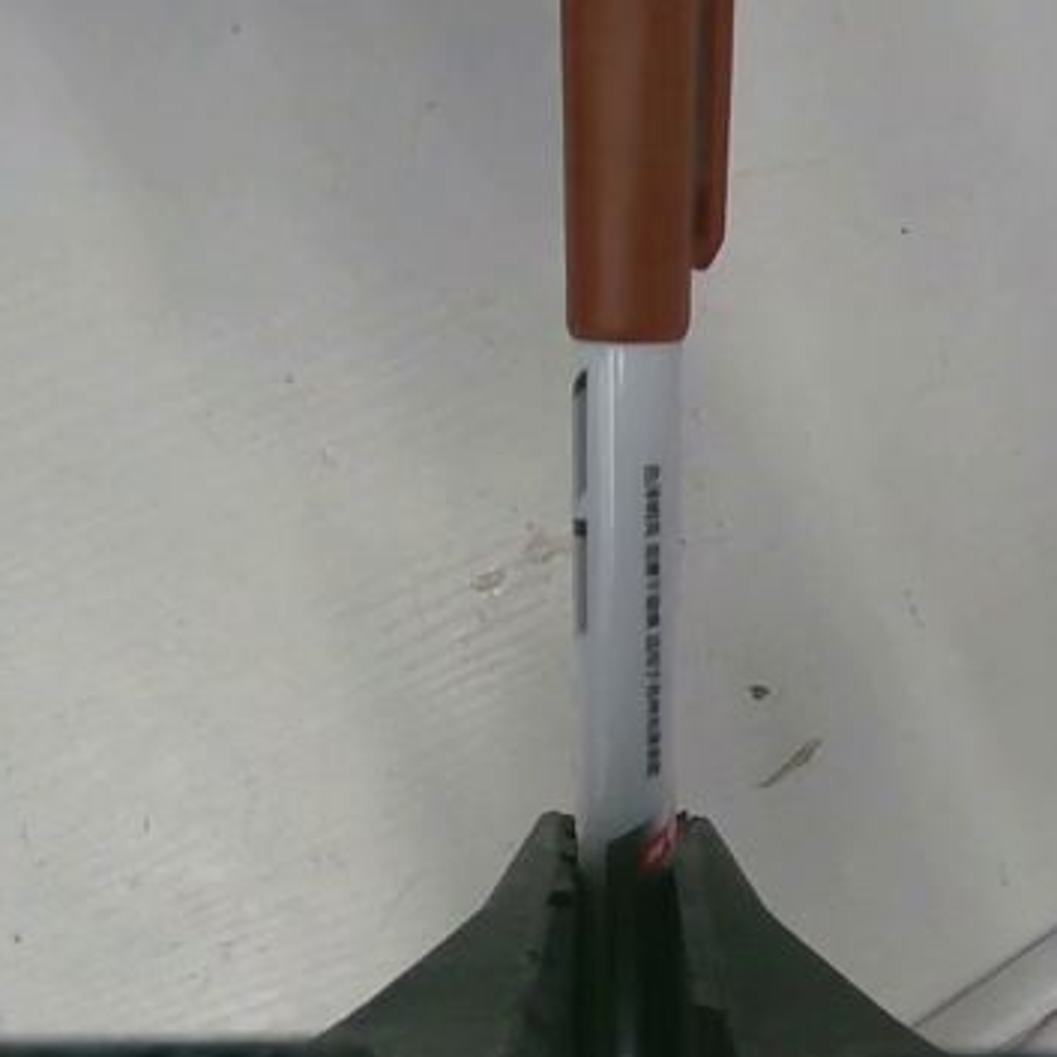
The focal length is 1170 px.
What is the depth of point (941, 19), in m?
0.239
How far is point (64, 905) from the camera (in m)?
0.240
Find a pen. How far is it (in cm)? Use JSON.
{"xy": [627, 576], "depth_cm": 10.7}
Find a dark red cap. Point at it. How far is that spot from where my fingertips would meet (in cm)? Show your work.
Where the fingertips would meet: at (631, 841), depth: about 14.9 cm
Dark red cap: at (639, 157), depth: about 9.4 cm
Ahead = object depth - fingertip depth = 9.4 - 14.9 = -5.5 cm
Right of the fingertips: about 0.1 cm
Down from the fingertips: about -6.2 cm
Distance = sqrt(ahead^2 + right^2 + down^2) = sqrt((-5.5)^2 + 0.1^2 + (-6.2)^2) = 8.3 cm
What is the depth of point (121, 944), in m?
0.241
